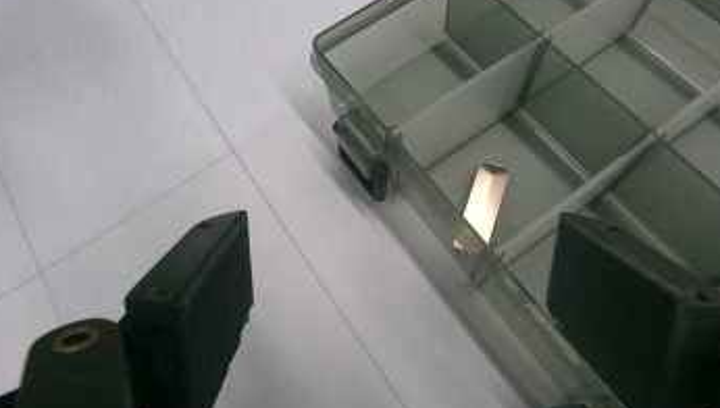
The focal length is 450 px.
Question: Camera distance of the black latch located at (x=365, y=165)?
Answer: Roughly 15.9 centimetres

Question: does the camera sit more than 30 centimetres from the point at (x=261, y=400)
Answer: Nope

Question: what's the real distance the point at (x=429, y=275) to the black latch located at (x=365, y=165)
Answer: Roughly 4.8 centimetres

Question: Say the depth of the point at (x=294, y=207).
Answer: Roughly 18.3 centimetres

Question: Compute the depth of the point at (x=281, y=352) in camera coordinates.
Answer: Roughly 16.2 centimetres

Question: Report the depth value at the point at (x=429, y=275).
Answer: Roughly 16.8 centimetres

Question: So how far away from us is the point at (x=614, y=134) in this picture?
Answer: Roughly 15.2 centimetres

